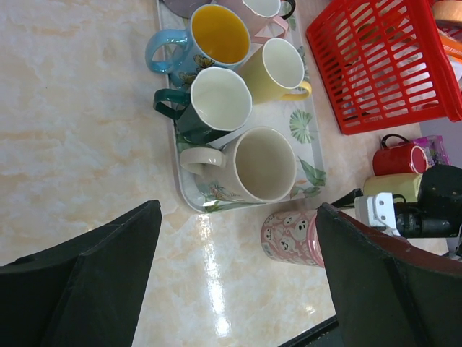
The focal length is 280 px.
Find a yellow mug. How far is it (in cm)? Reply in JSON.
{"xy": [265, 82], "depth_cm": 41.9}
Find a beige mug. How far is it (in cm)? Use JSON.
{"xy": [254, 170], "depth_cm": 41.8}
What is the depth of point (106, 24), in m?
0.41
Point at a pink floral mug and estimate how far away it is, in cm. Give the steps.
Pixel: (289, 233)
Endpoints: (290, 212), (292, 262)
Span in pixels = √((292 - 290)² + (262 - 212)²) = 50 px
Real span ≈ 7.7 cm
Depth = focal length × real span / span in pixels = 280 × 7.7 / 50 = 43.1 cm
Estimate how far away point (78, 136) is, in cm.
36.6
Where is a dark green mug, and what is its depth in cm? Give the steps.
Pixel: (217, 108)
Endpoints: (175, 120), (246, 87)
Span in pixels = √((246 - 175)² + (120 - 87)²) = 78 px
Real span ≈ 10.8 cm
Depth = focal length × real span / span in pixels = 280 × 10.8 / 78 = 38.8 cm
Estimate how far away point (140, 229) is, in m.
0.12
